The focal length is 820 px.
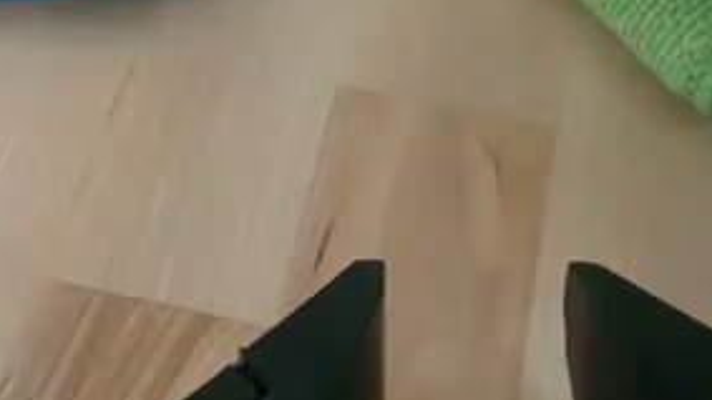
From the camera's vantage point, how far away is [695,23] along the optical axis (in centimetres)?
14.6

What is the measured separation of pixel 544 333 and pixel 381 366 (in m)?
0.057

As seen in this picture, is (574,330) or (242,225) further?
(242,225)

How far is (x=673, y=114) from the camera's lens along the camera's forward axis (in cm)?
15.5

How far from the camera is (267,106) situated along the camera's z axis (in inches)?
6.31

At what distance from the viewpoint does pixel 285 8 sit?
0.167 m

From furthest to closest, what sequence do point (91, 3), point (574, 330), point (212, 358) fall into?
point (91, 3) → point (212, 358) → point (574, 330)

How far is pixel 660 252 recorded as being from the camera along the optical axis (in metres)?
0.147

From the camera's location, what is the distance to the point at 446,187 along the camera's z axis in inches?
6.03

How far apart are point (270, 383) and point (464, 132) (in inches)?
3.67

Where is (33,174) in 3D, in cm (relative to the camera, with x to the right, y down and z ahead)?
(-6.1, -0.5, 15.8)

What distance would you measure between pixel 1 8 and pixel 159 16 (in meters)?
0.033

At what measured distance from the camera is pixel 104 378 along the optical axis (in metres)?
0.146

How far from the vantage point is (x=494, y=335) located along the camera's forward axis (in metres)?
0.144

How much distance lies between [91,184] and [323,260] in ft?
0.153

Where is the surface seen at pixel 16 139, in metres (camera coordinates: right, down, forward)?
(-0.066, -0.012, 0.161)

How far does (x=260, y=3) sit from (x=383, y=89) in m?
0.032

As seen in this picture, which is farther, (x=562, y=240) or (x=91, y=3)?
(x=91, y=3)

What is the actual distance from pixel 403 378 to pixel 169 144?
2.47 inches

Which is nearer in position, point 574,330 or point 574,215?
point 574,330

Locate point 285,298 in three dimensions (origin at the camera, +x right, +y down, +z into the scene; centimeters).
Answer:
(-1.2, 1.7, 14.8)

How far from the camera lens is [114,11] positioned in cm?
16.9

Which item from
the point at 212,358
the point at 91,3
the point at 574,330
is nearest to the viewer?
the point at 574,330
